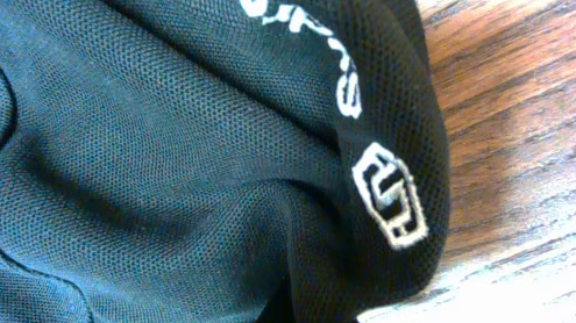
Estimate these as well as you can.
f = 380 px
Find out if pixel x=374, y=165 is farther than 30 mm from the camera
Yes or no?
yes

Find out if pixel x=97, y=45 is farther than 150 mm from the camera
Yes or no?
no

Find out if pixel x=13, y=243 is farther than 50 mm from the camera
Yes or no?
yes

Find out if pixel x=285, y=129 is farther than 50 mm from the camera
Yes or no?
yes

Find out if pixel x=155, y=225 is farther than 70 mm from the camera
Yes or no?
yes

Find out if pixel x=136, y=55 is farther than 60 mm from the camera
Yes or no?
yes

